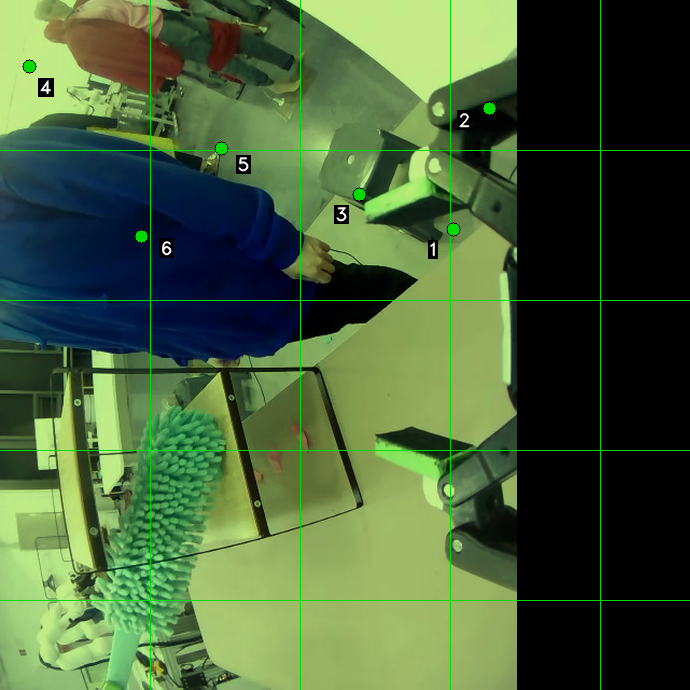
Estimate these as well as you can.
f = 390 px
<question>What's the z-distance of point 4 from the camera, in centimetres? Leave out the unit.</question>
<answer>341.3</answer>
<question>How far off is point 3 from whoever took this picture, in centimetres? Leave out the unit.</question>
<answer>109.0</answer>
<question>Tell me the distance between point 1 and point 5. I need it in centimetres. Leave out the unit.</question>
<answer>213.6</answer>
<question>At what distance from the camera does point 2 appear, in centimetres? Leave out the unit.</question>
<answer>8.0</answer>
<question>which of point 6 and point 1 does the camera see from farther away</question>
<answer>point 1</answer>
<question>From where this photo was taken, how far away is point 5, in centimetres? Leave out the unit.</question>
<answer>272.3</answer>
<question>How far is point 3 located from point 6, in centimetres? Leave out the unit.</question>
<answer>78.6</answer>
